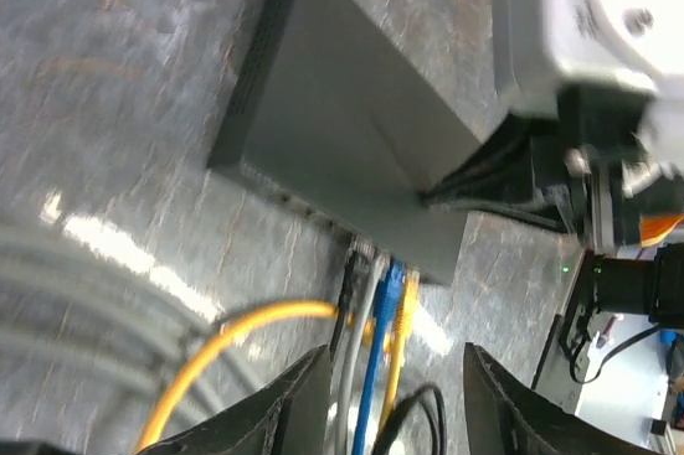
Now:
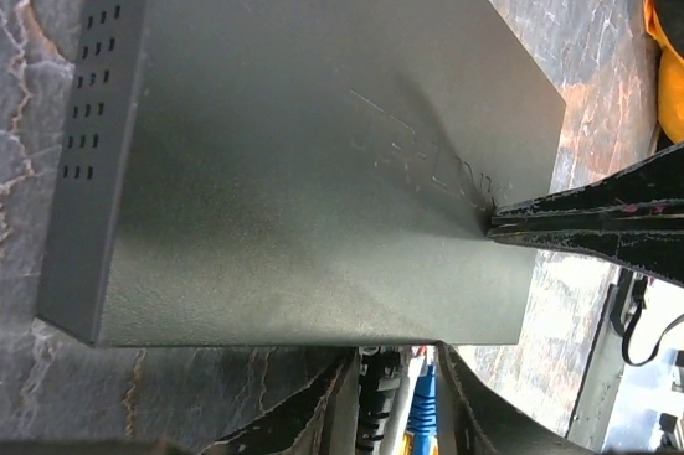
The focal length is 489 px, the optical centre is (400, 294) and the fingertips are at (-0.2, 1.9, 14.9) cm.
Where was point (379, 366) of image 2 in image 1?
[356, 256]
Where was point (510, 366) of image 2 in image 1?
[458, 330]
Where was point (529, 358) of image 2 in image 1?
[476, 334]
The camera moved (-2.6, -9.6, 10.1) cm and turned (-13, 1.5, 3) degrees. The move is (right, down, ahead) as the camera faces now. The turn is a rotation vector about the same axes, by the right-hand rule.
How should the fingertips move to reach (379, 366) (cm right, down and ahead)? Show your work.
Same point in image 1: (356, 256)
Lens distortion: small
Without the rotation = (356, 256) rotated by (13, -1.5, -3) degrees = (336, 143)
Shift in y = 143 - 366 = -223 px
Pixels from centre = 143 - 294 = -151 px
Depth = (focal length * move down - pixels from centre * move ahead) / shift = (489 * (-9.6) - (-151) * 10.1) / (-223) = (-4694.4 - (-1525.1)) / (-223) = -3169.3 / (-223) = 14.2 cm
Right of the camera = (x - centre x) * depth / focal length = (379 - 400) * 14.2 / 489 = -0.6 cm
Down from the camera = (y - centre y) * depth / focal length = (366 - 294) * 14.2 / 489 = 2.1 cm
Offset = (right, down, depth) - fingertips = (-0.6, 2.1, 14.2) - (-0.2, 1.9, 14.9) = (-0.4, 0.2, -0.7) cm
Between the fingers? yes
